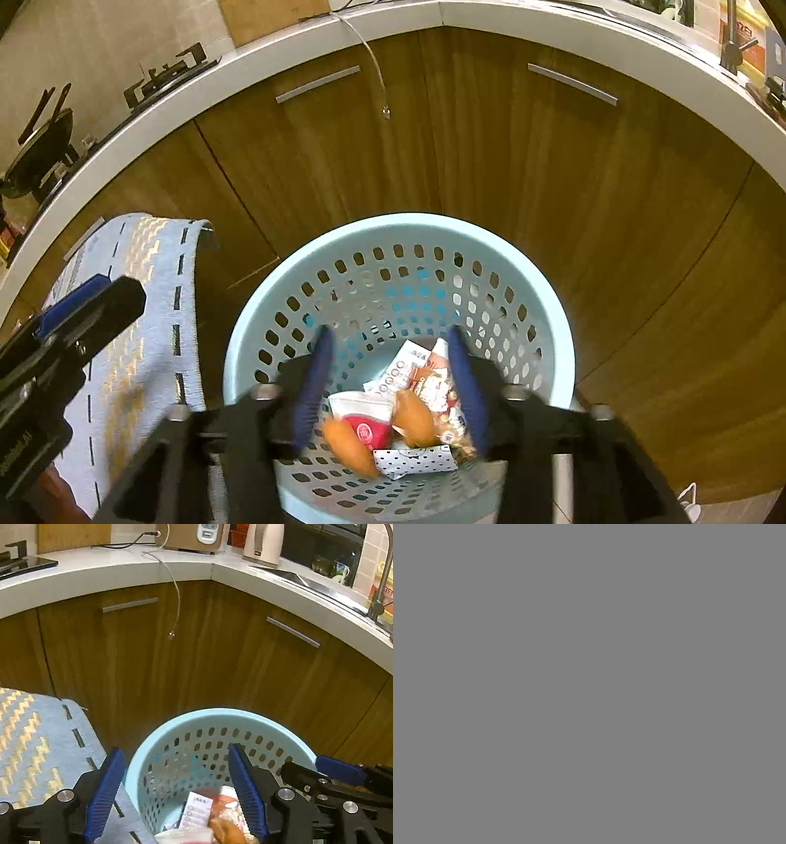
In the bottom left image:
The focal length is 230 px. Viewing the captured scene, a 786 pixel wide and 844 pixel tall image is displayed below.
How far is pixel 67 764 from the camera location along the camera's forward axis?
17.2 cm

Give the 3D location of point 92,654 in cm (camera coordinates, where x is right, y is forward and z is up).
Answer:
(-22.5, 46.1, 6.6)

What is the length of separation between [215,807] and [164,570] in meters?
0.492

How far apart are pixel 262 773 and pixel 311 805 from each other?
0.029m

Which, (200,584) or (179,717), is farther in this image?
(200,584)

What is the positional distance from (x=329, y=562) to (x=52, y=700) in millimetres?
1120

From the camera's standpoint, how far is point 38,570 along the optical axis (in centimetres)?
32.4

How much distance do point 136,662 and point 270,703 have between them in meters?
0.380

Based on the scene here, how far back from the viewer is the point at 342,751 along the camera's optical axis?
49.3cm

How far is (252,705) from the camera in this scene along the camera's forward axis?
66.8cm

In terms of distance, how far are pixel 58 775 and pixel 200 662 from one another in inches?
24.88

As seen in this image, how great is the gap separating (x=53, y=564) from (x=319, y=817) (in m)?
0.512

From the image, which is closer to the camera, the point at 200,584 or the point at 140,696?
the point at 200,584

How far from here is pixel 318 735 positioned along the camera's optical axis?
1.757ft

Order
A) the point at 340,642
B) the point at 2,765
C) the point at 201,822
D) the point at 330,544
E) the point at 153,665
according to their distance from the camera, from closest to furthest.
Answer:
the point at 2,765 → the point at 201,822 → the point at 340,642 → the point at 153,665 → the point at 330,544

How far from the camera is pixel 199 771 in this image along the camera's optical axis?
412 mm

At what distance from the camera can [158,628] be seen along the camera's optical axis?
0.572 metres

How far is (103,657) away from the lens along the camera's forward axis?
19.39 inches

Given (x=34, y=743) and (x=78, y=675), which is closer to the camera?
(x=34, y=743)

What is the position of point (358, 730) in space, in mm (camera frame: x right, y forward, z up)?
(398, 448, -107)

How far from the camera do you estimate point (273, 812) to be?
2.79 inches

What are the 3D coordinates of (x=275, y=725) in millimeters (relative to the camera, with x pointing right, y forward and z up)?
(126, 347, -64)

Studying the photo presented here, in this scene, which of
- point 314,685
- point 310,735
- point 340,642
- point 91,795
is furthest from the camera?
point 310,735
